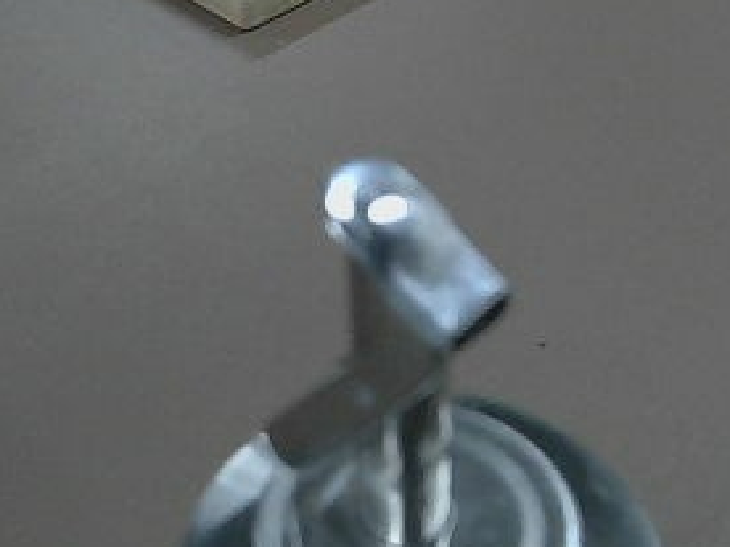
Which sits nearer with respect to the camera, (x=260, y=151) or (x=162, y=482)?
(x=162, y=482)

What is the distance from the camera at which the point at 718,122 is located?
457 millimetres

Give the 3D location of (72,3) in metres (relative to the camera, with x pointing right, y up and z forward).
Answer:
(-0.129, 0.119, 0.532)

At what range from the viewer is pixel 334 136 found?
45.5cm

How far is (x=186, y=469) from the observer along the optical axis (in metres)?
0.34

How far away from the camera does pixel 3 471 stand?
34.3cm

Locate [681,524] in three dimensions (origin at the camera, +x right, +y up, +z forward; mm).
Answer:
(83, -66, 327)

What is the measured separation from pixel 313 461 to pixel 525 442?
0.04m

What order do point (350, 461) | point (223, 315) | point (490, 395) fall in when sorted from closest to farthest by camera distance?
point (350, 461) → point (490, 395) → point (223, 315)

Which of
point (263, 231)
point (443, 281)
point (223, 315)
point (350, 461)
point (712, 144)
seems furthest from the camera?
point (712, 144)

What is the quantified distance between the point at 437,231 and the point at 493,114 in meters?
0.30

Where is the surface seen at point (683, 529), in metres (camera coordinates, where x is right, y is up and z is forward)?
(0.083, -0.067, 0.326)

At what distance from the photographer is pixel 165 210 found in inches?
16.79

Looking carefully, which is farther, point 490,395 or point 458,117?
point 458,117

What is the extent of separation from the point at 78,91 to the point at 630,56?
8.64 inches

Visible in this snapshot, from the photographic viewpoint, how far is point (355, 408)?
0.18 m

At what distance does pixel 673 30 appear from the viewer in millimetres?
503

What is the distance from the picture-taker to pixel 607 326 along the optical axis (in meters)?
0.38

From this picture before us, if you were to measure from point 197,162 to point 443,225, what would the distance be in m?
0.29

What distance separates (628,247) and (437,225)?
252 millimetres

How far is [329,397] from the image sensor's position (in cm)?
18.3

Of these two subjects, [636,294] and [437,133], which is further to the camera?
[437,133]

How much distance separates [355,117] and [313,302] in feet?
0.33
